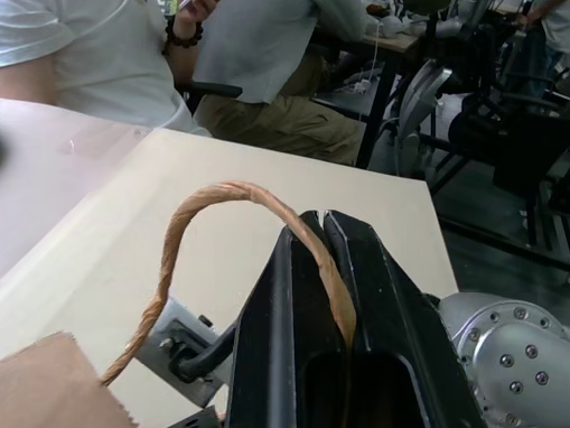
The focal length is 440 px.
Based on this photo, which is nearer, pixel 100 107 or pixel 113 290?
pixel 113 290

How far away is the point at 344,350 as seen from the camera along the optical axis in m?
0.062

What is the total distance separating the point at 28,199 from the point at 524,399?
0.434 meters

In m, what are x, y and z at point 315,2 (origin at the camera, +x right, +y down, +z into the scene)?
(0.087, -0.613, 1.247)

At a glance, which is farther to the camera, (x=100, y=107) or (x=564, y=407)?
(x=100, y=107)

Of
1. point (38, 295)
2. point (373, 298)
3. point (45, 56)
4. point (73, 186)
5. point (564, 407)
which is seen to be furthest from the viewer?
point (45, 56)

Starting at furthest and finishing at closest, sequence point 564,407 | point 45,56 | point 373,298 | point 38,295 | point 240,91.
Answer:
point 240,91 > point 45,56 > point 38,295 > point 564,407 > point 373,298

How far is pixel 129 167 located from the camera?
1.653 feet

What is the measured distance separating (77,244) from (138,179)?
0.123m

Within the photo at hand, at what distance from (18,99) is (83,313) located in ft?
1.799

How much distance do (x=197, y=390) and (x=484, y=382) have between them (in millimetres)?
142

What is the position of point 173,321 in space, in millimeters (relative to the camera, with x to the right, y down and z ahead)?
(-33, 31, 129)

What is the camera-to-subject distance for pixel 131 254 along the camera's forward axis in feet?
1.259

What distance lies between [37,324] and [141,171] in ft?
0.758

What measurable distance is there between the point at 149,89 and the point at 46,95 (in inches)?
7.68

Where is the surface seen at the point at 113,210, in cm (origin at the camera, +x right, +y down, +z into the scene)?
(-16.9, -0.4, 43.3)

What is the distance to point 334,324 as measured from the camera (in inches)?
2.50

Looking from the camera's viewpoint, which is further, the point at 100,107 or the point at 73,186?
the point at 100,107

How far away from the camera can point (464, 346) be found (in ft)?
0.704

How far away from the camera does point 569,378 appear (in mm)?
206

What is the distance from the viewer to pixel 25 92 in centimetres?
71.1

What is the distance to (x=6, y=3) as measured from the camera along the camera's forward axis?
2.256 feet

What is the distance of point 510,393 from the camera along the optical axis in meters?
0.206
